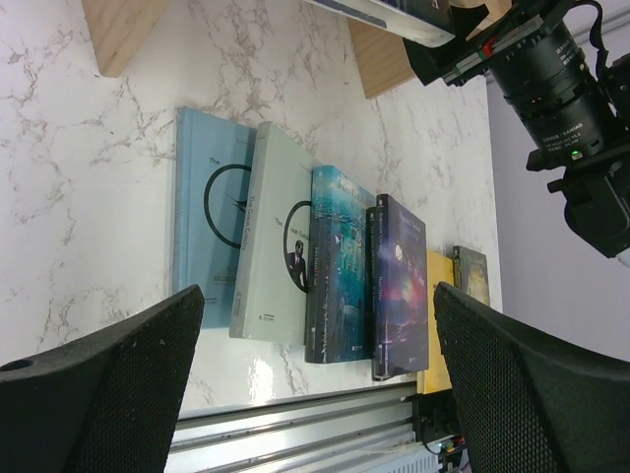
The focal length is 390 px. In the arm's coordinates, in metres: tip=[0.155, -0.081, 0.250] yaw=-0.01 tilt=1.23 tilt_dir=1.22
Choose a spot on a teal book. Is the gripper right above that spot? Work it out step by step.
Teal book: at (338, 300)
Where the gripper would land: (124, 305)
Error right in the picture ~ 0.202 m
Error up in the picture ~ 0.009 m
Picture right, in the arm's axes = (cos(yaw), sin(yaw)) = (cos(-0.01), sin(-0.01)) = (1.000, -0.010)
Picture up, in the arm's axes = (-sin(yaw), cos(yaw)) = (0.010, 1.000)
Move = error right * picture right + error up * picture up = 0.202 * (1.000, -0.010) + 0.009 * (0.010, 1.000) = (0.202, 0.007) m
Target = tip + move = (0.155, -0.081) + (0.202, 0.007) = (0.357, -0.074) m
Length of the move = sqrt(0.202**2 + 0.007**2) = 0.202 m
Lined up (within 0.02 m)? 0.202 >= 0.02, so no
